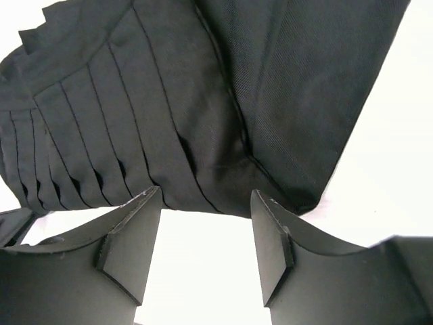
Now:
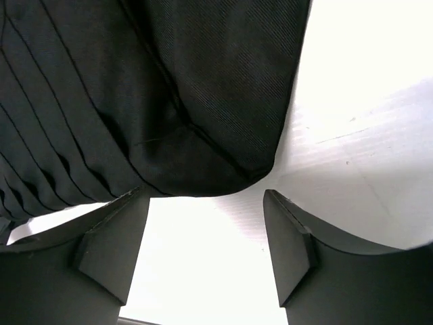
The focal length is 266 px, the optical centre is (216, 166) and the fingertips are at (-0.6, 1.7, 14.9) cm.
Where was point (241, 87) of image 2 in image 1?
[305, 136]
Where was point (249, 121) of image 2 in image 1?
[304, 163]
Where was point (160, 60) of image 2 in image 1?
[236, 102]
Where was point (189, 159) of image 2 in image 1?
[247, 186]
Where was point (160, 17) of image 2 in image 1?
[242, 68]
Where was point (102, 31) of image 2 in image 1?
[197, 72]
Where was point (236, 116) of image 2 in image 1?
[294, 157]
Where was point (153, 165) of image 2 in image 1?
[217, 187]
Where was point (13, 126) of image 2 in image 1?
[76, 127]
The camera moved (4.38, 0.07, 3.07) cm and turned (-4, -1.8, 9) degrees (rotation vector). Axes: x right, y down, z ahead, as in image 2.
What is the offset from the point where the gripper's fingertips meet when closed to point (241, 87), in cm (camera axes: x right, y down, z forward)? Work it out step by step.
Match in image 1: (305, 136)
Lens distortion: small
Corrected for the turn = (305, 136) rotated by (4, 1.8, -9) degrees = (308, 102)
Disparity in x = 308 - 241 = 67 px
Pixels from centre = 308 - 216 = 92 px
Depth = (focal length · move right - pixels from centre · move ahead) / disparity = (266 · 4.38 - 92 · 3.07) / 67 = (1165.08 - 282.44) / 67 = 882.64 / 67 = 13.2 cm
Right of the camera = (x - centre x) · depth / focal length = (241 - 216) · 13.2 / 266 = 1.2 cm
Down from the camera = (y - centre y) · depth / focal length = (87 - 166) · 13.2 / 266 = -3.9 cm
Offset = (right, down, depth) - fingertips = (1.2, -3.9, 13.2) - (-0.6, 1.7, 14.9) = (1.8, -5.6, -1.7) cm
If I closed now, would that point be between the fingertips? no
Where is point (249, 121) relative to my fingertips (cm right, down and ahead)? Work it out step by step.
Match in image 1: (304, 163)
Lens distortion: small
Corrected for the turn = (304, 163) rotated by (4, 1.8, -9) degrees = (311, 130)
Disparity in x = 311 - 249 = 62 px
Pixels from centre = 311 - 216 = 95 px
Depth = (focal length · move right - pixels from centre · move ahead) / disparity = (266 · 4.38 - 95 · 3.07) / 62 = (1165.08 - 291.65) / 62 = 873.43 / 62 = 14.1 cm
Right of the camera = (x - centre x) · depth / focal length = (249 - 216) · 14.1 / 266 = 1.7 cm
Down from the camera = (y - centre y) · depth / focal length = (121 - 166) · 14.1 / 266 = -2.4 cm
Offset = (right, down, depth) - fingertips = (1.7, -2.4, 14.1) - (-0.6, 1.7, 14.9) = (2.3, -4.1, -0.8) cm
If I closed now, would that point be between the fingertips? no
